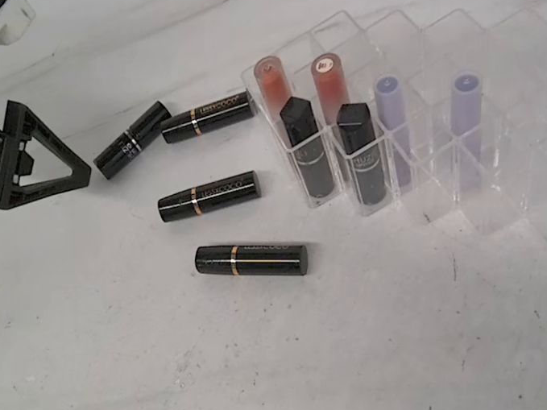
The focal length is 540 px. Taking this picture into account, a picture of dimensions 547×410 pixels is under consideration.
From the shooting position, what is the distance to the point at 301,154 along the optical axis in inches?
14.14

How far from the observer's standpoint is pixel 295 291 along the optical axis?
369 millimetres

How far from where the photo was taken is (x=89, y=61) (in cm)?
59.1

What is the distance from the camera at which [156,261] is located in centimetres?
41.9

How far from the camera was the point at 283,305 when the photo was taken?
14.41 inches

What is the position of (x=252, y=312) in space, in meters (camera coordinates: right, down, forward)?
(-0.016, 0.071, 0.370)

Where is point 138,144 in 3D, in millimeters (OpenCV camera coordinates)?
(-120, -46, 480)

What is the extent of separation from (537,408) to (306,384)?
0.130 metres

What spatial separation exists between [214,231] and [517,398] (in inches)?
9.23

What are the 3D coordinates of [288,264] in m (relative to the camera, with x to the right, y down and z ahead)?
(0.009, 0.040, 0.368)

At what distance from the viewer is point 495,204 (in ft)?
1.182

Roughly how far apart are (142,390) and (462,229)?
238mm

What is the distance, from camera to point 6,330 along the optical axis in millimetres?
426

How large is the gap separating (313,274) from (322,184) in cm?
6.0

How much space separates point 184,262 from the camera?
0.411 metres

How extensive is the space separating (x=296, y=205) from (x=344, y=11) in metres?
0.191

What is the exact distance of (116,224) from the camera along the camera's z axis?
0.454 metres

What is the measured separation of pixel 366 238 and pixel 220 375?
13.2 centimetres
